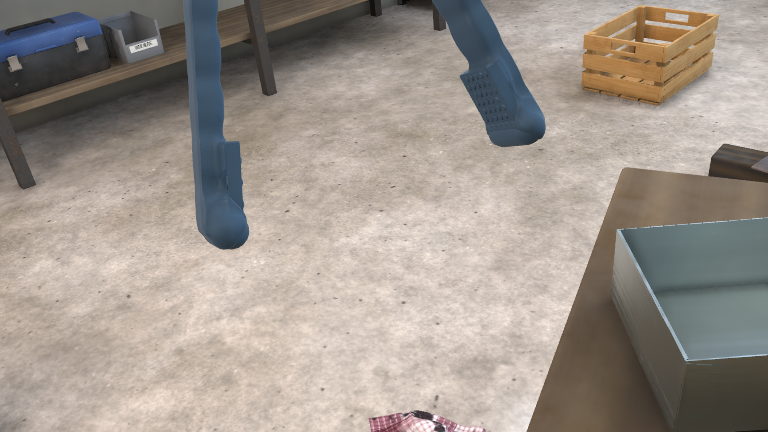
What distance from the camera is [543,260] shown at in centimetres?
168.1

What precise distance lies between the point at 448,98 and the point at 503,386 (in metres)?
1.472

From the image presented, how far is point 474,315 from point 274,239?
2.055 ft

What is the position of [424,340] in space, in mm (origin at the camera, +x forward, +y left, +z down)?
(1481, -86, 265)

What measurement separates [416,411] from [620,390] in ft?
3.246

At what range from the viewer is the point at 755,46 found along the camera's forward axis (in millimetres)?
2741

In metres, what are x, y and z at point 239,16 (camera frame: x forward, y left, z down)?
(2.926, 0.608, -0.840)

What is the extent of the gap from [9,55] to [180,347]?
131.4 centimetres

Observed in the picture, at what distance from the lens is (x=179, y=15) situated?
118.82 inches

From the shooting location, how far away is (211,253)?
6.084 feet

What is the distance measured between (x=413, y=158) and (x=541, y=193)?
0.451m

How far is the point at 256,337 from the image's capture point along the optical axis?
1544 millimetres

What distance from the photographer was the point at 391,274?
1694 mm

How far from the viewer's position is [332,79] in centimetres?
290.1

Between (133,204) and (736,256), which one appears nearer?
(736,256)

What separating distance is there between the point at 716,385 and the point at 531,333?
1179 millimetres

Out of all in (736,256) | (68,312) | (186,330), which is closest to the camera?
(736,256)

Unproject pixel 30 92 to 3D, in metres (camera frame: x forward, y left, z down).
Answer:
(2.335, 1.187, -0.415)

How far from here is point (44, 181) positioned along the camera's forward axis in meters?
2.337

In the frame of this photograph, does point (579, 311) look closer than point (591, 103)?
Yes

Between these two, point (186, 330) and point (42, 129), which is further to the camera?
point (42, 129)

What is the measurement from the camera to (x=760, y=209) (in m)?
0.484

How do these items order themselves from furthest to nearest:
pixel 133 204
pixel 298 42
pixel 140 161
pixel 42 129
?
pixel 298 42 > pixel 42 129 > pixel 140 161 > pixel 133 204
